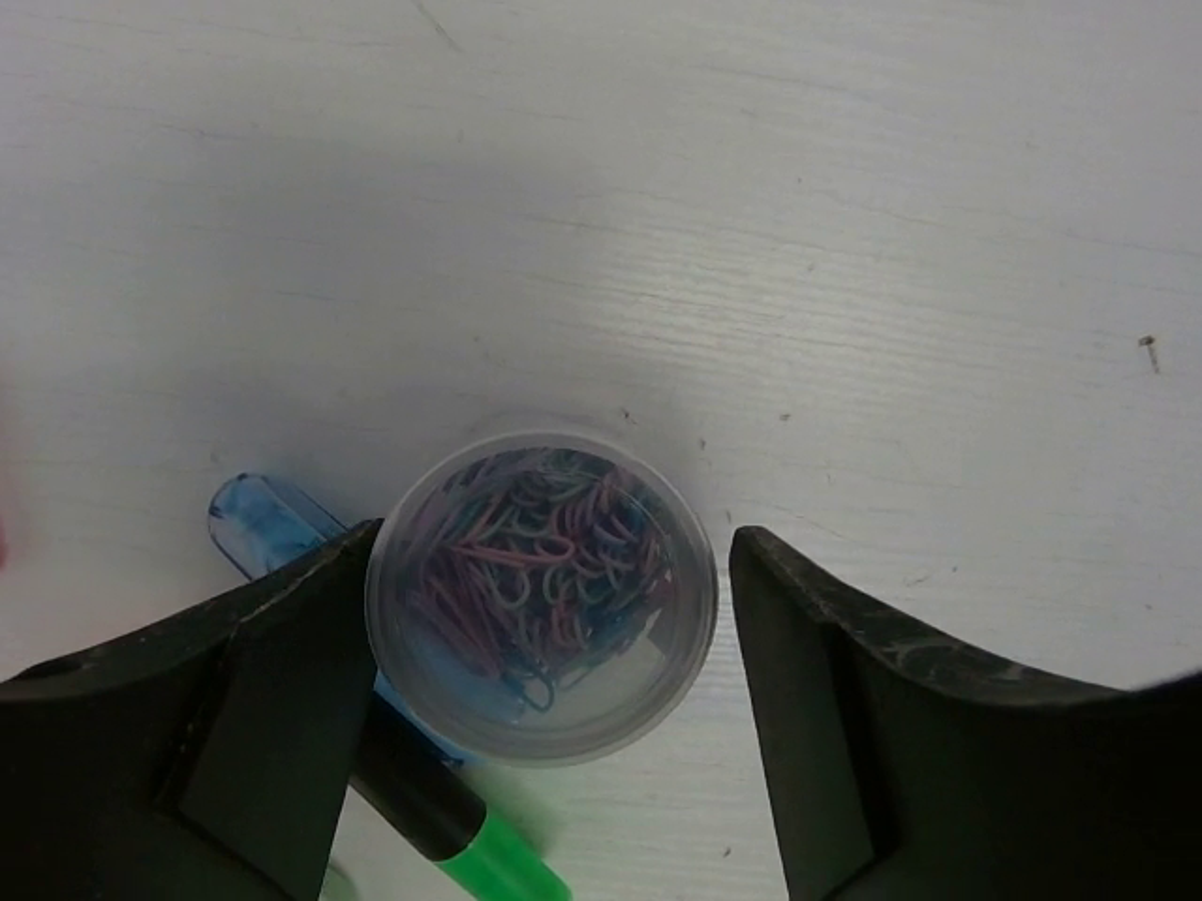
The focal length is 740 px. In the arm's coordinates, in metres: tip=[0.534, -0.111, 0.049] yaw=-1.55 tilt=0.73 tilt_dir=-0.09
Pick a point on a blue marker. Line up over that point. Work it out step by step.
Blue marker: at (254, 517)
Spot straight below the gripper: (560, 540)
Error right in the image ≈ -0.065 m
Error up in the image ≈ 0.002 m
Image right, in the arm's axes = (cos(yaw), sin(yaw)) = (cos(-1.55), sin(-1.55)) = (0.021, -1.000)
Image up, in the arm's axes = (-sin(yaw), cos(yaw)) = (1.000, 0.021)
Move = error right × image right + error up × image up = -0.065 × (0.021, -1.000) + 0.002 × (1.000, 0.021) = (0.001, 0.065) m
Goal = tip + move = (0.534, -0.111) + (0.001, 0.065) = (0.535, -0.046) m
Length of the move = √(0.001² + 0.065²) = 0.065 m
Lined up before moving (within 0.02 m)? 0.065 ≥ 0.02, so no
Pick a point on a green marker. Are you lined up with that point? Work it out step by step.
Green marker: at (498, 855)
Spot straight below the gripper: (560, 540)
Error right in the image ≈ -0.015 m
Error up in the image ≈ -0.078 m
Image right, in the arm's axes = (cos(yaw), sin(yaw)) = (cos(-1.55), sin(-1.55)) = (0.021, -1.000)
Image up, in the arm's axes = (-sin(yaw), cos(yaw)) = (1.000, 0.021)
Move = error right × image right + error up × image up = -0.015 × (0.021, -1.000) + (-0.078) × (1.000, 0.021) = (-0.078, 0.013) m
Goal = tip + move = (0.534, -0.111) + (-0.078, 0.013) = (0.456, -0.098) m
Length of the move = √((-0.078)² + 0.013²) = 0.079 m
Lined up (within 0.02 m)? 0.079 ≥ 0.02, so no
